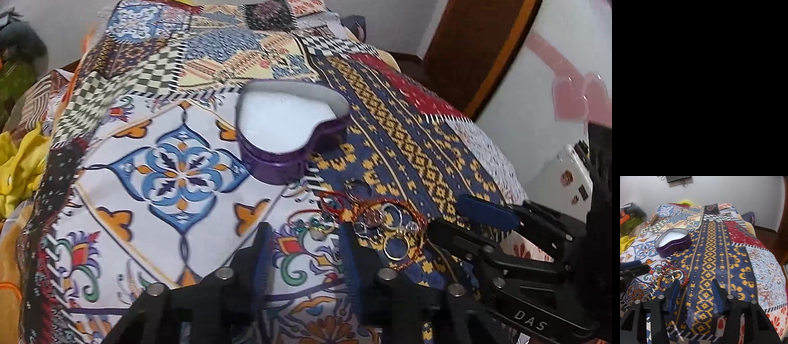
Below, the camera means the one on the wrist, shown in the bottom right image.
Operator: How much farther than the point at (757, 257) is the point at (705, 234) from the camera (cm)?
Robot: Roughly 7.6 cm farther from the camera.
Operator: Determine whether the patchwork cloth near (736, 255) or the point at (749, 270) is closer to the camera.
Robot: The point at (749, 270) is the nearer one.
Operator: How far back from the lens is the point at (739, 248) (cm)?
Robot: That's 18.5 cm.
Operator: Compute the depth of the point at (709, 254) in camera coordinates. I need it in cm.
Robot: Maybe 17.9 cm.
Operator: Give me the depth of the point at (630, 294). I need it in cm.
Robot: Depth: 10.8 cm.
Operator: How much is the distance from the patchwork cloth near (736, 255) to the point at (749, 270) (cm)?
Robot: approx 4.4 cm
